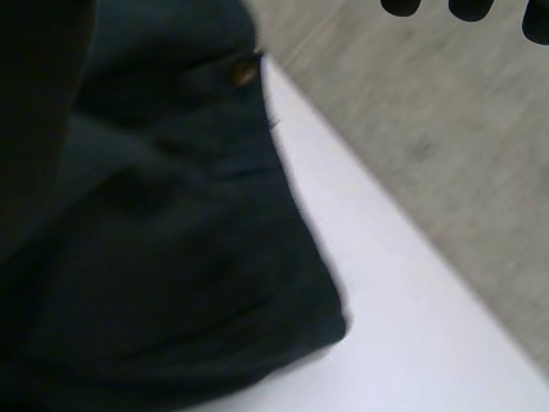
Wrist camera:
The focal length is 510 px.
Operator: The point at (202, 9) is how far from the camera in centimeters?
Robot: 28 centimetres
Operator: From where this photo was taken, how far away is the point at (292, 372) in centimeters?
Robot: 32 centimetres
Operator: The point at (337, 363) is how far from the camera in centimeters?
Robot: 36 centimetres
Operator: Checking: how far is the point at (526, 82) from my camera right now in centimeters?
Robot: 53 centimetres
